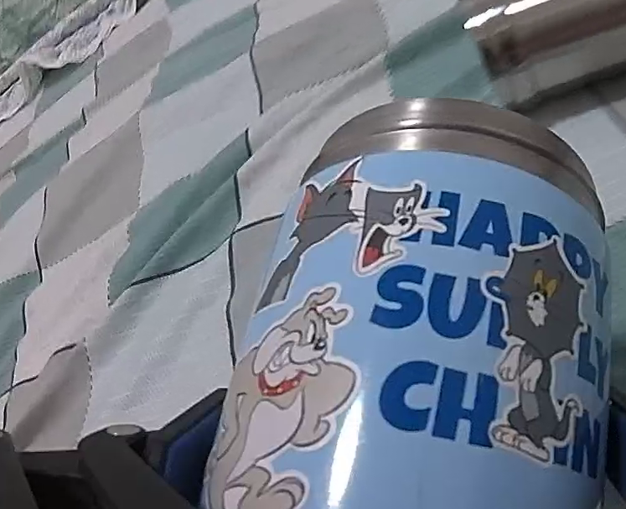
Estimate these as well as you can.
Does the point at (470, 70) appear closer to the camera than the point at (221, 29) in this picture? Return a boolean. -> True
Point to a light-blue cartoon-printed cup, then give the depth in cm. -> (444, 352), 9.9 centimeters
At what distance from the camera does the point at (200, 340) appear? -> Looking through the camera, the point at (200, 340) is about 30.5 centimeters away.
